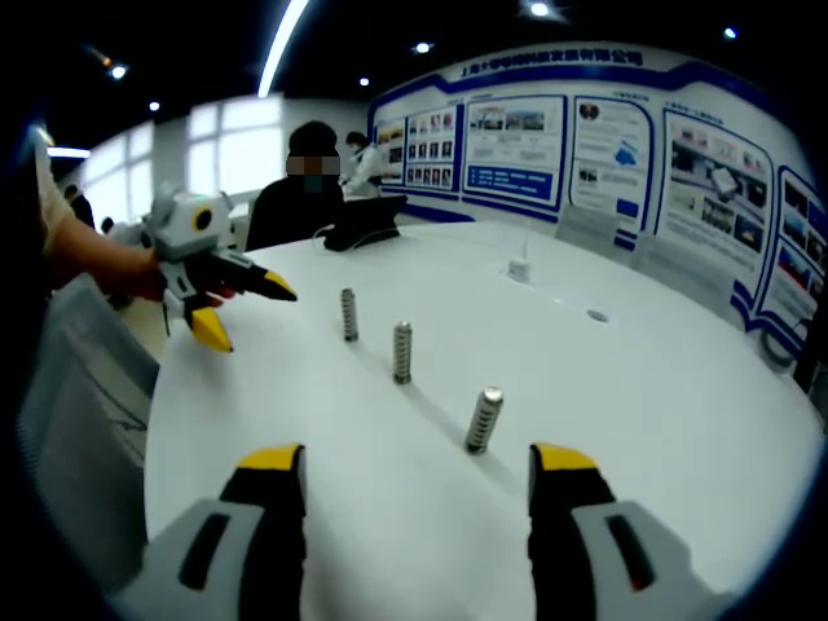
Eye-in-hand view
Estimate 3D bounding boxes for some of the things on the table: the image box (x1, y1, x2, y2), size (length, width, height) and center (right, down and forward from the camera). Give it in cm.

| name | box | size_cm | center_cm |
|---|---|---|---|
| metal spring | [466, 387, 503, 453] | [1.5, 0.7, 5.8] | [4.4, 7.5, 16.1] |

